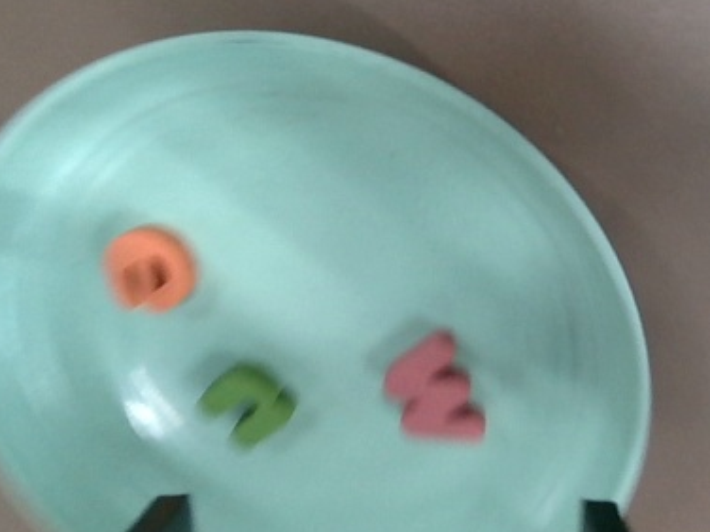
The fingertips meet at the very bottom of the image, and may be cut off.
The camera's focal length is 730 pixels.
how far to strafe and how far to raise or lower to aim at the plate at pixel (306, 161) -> left 2.5cm / up 8.1cm
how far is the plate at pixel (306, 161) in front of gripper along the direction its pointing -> about 4.5cm
